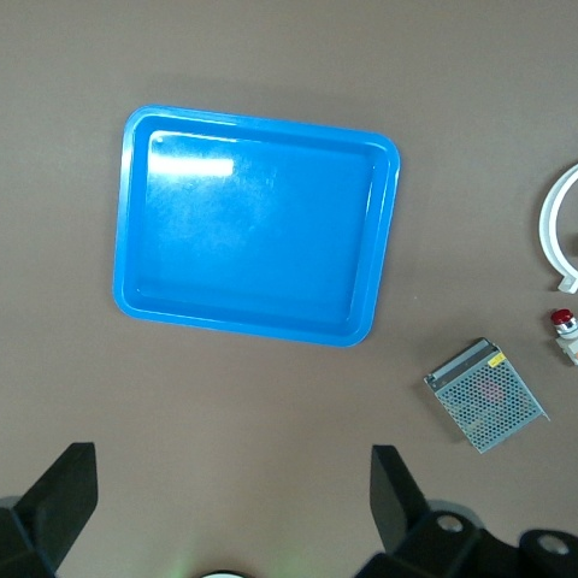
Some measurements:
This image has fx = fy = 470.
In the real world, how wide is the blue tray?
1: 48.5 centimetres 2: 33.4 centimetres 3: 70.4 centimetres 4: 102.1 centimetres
2

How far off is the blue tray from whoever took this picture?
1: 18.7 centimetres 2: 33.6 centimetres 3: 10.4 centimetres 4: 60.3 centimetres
4

